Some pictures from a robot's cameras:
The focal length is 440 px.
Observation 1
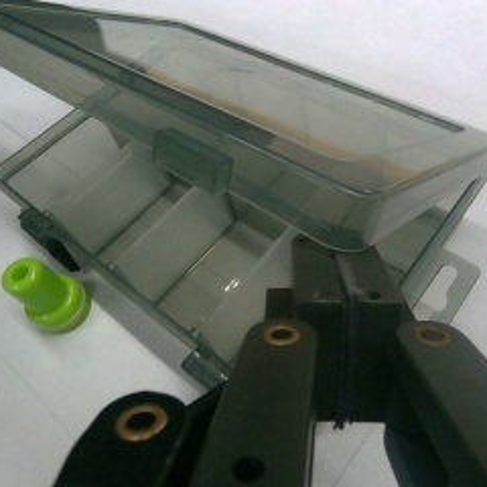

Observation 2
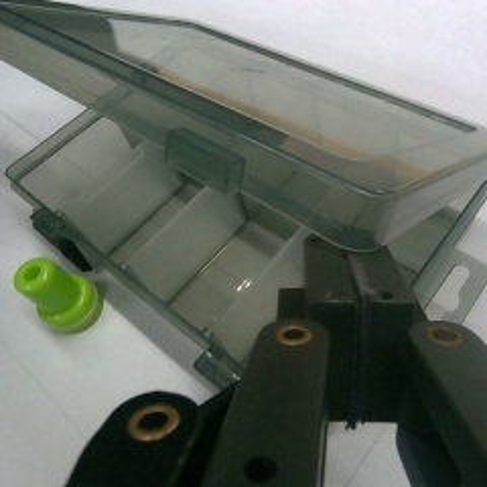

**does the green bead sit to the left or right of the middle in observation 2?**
left

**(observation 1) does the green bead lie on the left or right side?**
left

